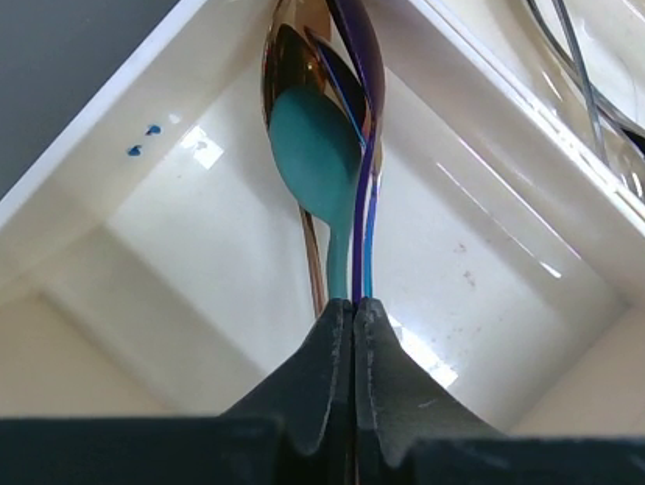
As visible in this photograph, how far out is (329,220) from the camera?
16.9 centimetres

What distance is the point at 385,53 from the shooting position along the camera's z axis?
19.2 centimetres

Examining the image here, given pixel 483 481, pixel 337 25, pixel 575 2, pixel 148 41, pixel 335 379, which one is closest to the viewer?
pixel 483 481

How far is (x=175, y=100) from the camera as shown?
17.2cm

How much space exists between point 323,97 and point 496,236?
0.084 metres

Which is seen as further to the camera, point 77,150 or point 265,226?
point 265,226

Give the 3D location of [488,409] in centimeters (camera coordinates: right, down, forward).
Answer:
(6.0, 6.1, 21.9)

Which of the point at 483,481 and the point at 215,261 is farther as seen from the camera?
the point at 215,261

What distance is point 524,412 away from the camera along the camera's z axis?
8.60 inches

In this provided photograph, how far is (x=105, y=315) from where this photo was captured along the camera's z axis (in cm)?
21.7

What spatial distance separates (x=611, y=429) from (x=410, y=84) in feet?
0.591

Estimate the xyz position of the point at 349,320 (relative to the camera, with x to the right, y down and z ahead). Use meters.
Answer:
(0.006, 0.016, 0.128)

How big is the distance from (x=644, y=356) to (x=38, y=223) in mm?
182

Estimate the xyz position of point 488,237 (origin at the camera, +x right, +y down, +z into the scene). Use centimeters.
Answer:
(5.8, -0.2, 21.1)

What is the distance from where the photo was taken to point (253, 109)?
0.208m

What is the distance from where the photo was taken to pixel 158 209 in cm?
21.3

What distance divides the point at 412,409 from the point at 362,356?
24 millimetres

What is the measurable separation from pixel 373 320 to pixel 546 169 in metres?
0.074

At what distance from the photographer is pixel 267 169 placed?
210 mm

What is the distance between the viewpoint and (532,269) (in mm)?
212

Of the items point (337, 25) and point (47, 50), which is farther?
point (47, 50)

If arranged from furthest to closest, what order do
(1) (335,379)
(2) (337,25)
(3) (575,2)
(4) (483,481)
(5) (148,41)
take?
(3) (575,2) → (2) (337,25) → (5) (148,41) → (1) (335,379) → (4) (483,481)

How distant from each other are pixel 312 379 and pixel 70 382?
14.2 centimetres
